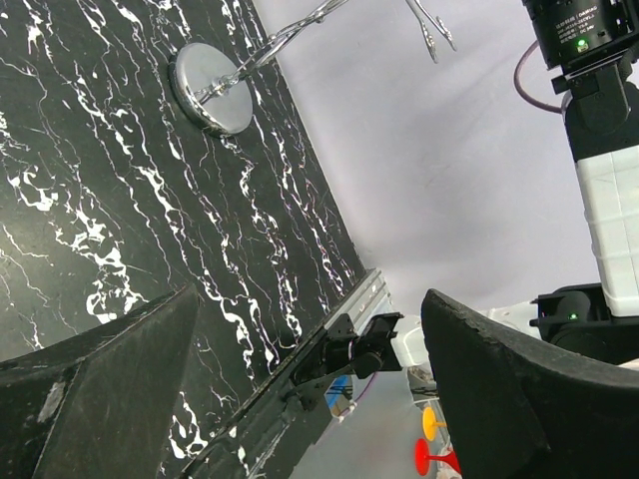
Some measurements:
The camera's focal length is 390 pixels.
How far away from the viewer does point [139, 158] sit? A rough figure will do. It's 19 inches away.
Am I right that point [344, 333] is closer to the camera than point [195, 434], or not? nope
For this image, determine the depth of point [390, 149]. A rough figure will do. Roughly 31 inches from the viewpoint.
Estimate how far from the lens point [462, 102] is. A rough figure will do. Its depth is about 27 inches.
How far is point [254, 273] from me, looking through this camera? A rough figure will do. Maybe 23 inches.
